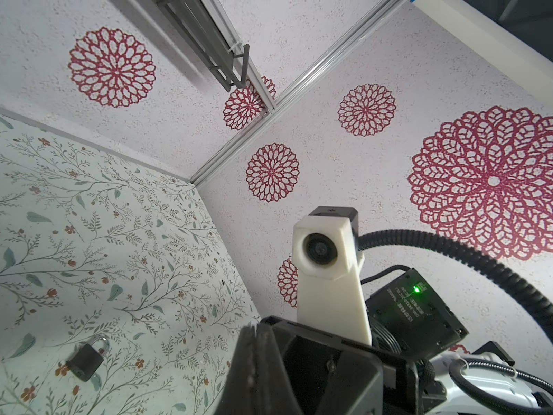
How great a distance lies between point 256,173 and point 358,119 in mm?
384

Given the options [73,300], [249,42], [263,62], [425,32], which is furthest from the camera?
[425,32]

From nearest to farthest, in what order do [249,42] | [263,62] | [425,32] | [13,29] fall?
1. [13,29]
2. [249,42]
3. [263,62]
4. [425,32]

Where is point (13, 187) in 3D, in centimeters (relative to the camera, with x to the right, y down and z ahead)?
(-41.3, -3.0, 32.6)

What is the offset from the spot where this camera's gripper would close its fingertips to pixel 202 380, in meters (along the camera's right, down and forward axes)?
(-0.131, 0.256, 0.335)

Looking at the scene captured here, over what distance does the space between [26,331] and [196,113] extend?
2.004ft

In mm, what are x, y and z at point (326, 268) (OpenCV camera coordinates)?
(31, 36, 152)

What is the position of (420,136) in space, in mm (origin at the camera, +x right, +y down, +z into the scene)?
(411, -193, 708)

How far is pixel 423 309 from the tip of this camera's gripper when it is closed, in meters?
0.167

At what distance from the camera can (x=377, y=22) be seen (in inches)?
30.18

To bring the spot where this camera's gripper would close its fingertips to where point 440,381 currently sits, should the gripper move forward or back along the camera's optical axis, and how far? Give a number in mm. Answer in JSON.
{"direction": "forward", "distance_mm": 180}

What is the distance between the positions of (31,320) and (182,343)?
242 mm

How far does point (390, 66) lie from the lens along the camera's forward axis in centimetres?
75.2

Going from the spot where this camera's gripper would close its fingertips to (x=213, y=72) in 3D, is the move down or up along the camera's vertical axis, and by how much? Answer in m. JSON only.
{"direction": "up", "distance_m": 0.328}

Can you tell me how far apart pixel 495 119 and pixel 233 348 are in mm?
862

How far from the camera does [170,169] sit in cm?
80.9

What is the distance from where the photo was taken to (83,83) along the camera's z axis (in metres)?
0.464

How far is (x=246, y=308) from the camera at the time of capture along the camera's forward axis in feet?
2.307

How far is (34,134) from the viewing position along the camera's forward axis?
408 millimetres

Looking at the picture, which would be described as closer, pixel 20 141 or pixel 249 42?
pixel 20 141

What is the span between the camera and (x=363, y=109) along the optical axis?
0.767 metres

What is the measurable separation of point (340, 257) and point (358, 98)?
2.488ft

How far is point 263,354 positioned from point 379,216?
718 mm

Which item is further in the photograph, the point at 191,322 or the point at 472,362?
the point at 191,322

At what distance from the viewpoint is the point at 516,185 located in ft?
2.069

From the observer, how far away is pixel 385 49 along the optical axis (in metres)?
0.762

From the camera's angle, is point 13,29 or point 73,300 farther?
point 13,29
